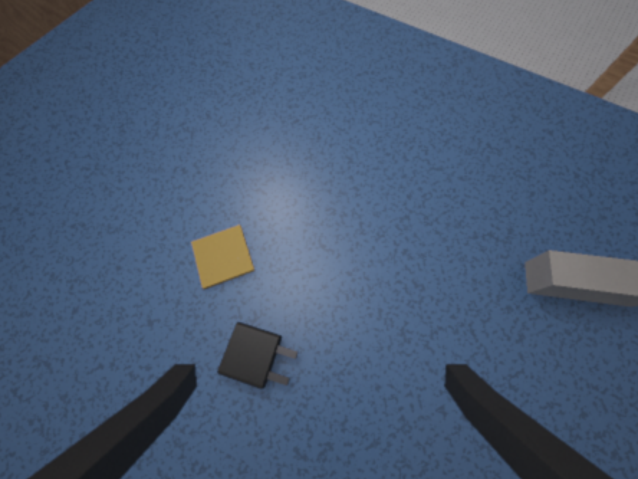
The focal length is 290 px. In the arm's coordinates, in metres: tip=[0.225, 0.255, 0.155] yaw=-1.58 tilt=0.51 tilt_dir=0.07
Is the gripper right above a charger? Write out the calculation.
Charger: at (253, 356)
Going straight down, the gripper lands at: (328, 365)
Error right in the image ≈ -0.064 m
Error up in the image ≈ 0.008 m
Image right, in the arm's axes = (cos(yaw), sin(yaw)) = (cos(-1.58), sin(-1.58)) = (-0.009, -1.000)
Image up, in the arm's axes = (-sin(yaw), cos(yaw)) = (1.000, -0.009)
Move = error right × image right + error up × image up = -0.064 × (-0.009, -1.000) + 0.008 × (1.000, -0.009) = (0.009, 0.064) m
Goal = tip + move = (0.225, 0.255) + (0.009, 0.064) = (0.234, 0.319) m
Length of the move = √(0.009² + 0.064²) = 0.065 m
Lined up (within 0.02 m)? 0.065 ≥ 0.02, so no
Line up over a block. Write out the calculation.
Block: at (597, 279)
Going straight down, the gripper lands at: (328, 365)
Error right in the image ≈ 0.224 m
Error up in the image ≈ 0.067 m
Image right, in the arm's axes = (cos(yaw), sin(yaw)) = (cos(-1.58), sin(-1.58)) = (-0.009, -1.000)
Image up, in the arm's axes = (-sin(yaw), cos(yaw)) = (1.000, -0.009)
Move = error right × image right + error up × image up = 0.224 × (-0.009, -1.000) + 0.067 × (1.000, -0.009) = (0.065, -0.225) m
Goal = tip + move = (0.225, 0.255) + (0.065, -0.225) = (0.290, 0.030) m
Length of the move = √(0.065² + (-0.225)²) = 0.234 m
Already lined up (within 0.02 m)? 0.234 ≥ 0.02, so no
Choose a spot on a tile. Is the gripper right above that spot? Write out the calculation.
Tile: at (222, 256)
Going straight down, the gripper lands at: (328, 365)
Error right in the image ≈ -0.106 m
Error up in the image ≈ 0.102 m
Image right, in the arm's axes = (cos(yaw), sin(yaw)) = (cos(-1.58), sin(-1.58)) = (-0.009, -1.000)
Image up, in the arm's axes = (-sin(yaw), cos(yaw)) = (1.000, -0.009)
Move = error right × image right + error up × image up = -0.106 × (-0.009, -1.000) + 0.102 × (1.000, -0.009) = (0.103, 0.105) m
Goal = tip + move = (0.225, 0.255) + (0.103, 0.105) = (0.328, 0.360) m
Length of the move = √(0.103² + 0.105²) = 0.147 m
Lined up (within 0.02 m)? 0.147 ≥ 0.02, so no
